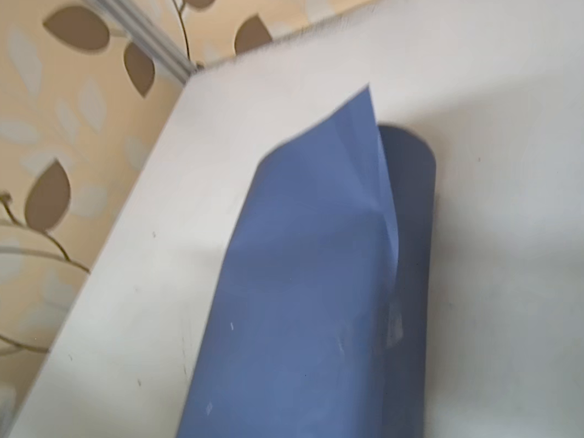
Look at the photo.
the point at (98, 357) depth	19 in
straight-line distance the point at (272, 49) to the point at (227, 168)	8 in
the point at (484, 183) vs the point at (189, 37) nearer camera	the point at (484, 183)
